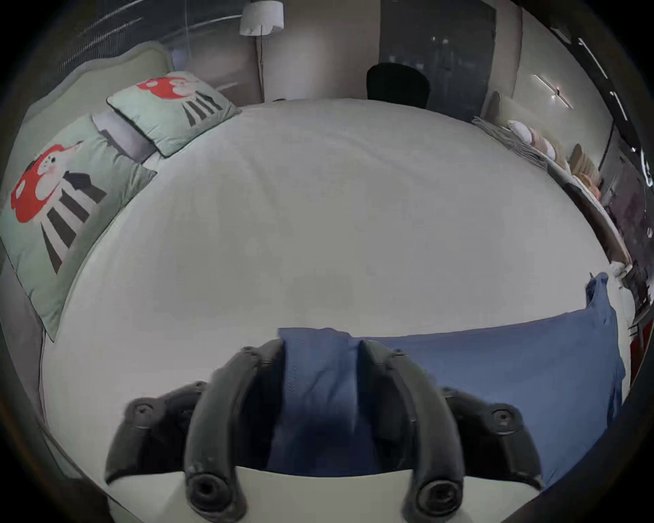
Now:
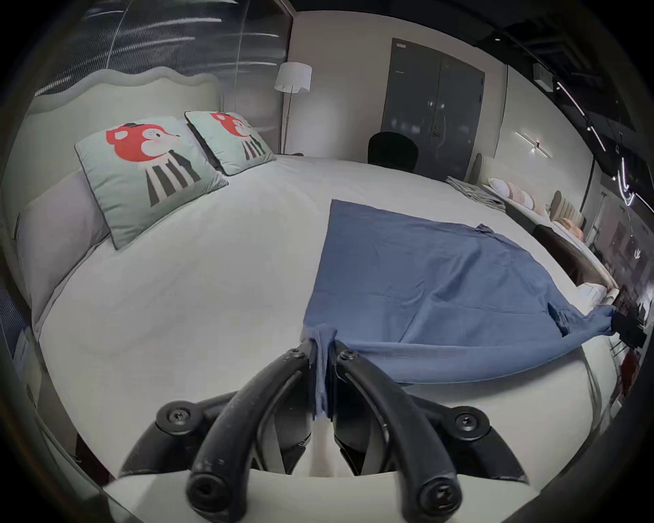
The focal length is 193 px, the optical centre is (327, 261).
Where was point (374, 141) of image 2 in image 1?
[373, 73]
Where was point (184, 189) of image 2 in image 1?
[86, 224]
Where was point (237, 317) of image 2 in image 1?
out of view
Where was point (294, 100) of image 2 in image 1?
[268, 42]
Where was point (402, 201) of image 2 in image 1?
[441, 162]
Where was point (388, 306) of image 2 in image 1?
out of view
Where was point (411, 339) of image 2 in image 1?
out of view
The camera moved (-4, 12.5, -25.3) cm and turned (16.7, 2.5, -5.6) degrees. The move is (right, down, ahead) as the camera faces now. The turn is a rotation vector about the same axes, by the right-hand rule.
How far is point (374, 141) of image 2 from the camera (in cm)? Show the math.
Same point in image 1: (373, 73)
Lens distortion: too large to triangulate
Estimated depth ≈ 158.4 cm
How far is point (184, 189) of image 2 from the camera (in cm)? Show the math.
Same point in image 1: (86, 224)
Lens distortion: too large to triangulate
Estimated depth ≈ 39.9 cm
